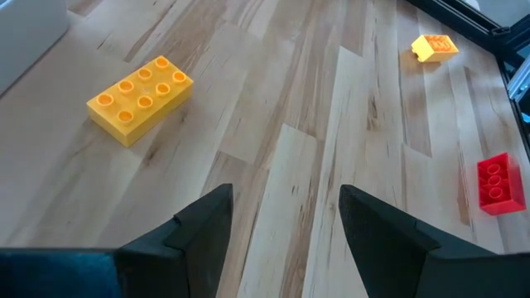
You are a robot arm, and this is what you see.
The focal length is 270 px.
### Scanning the gripper right-to-left across the camera view, does it line up with the yellow block at 137,102 after or before crossing where it is now?
(1) after (2) before
(1) after

### A horizontal line sweeps up the photo from the bottom edge. Which of the yellow block at 137,102 or the small red rectangular plastic brick at 501,195 does it touch first?
(1) the small red rectangular plastic brick (2) the yellow block
(1) the small red rectangular plastic brick

### Starting at the small red rectangular plastic brick at 501,195 in the picture, which horizontal direction leads away from the yellow block at 137,102, right or left?
(1) left (2) right
(2) right

### After rotating the image 180 degrees, would the small red rectangular plastic brick at 501,195 be shown higher than the yellow block at 137,102?
(1) yes (2) no
(1) yes

### Would the yellow block at 137,102 need a longer hook than the small red rectangular plastic brick at 501,195 to pull it in to the camera?
(1) yes (2) no
(2) no

### If the image gets a direction arrow showing which way the small red rectangular plastic brick at 501,195 must move to reach the gripper, does it point left or right?
(1) right (2) left
(2) left

